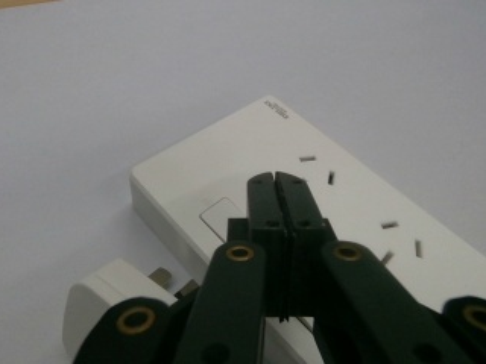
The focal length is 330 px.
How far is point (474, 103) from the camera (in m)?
0.243
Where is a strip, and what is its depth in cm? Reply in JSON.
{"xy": [351, 197], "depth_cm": 13.8}
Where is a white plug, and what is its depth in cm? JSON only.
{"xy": [100, 301], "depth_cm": 8.8}
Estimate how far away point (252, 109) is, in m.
0.162
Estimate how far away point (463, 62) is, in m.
0.279
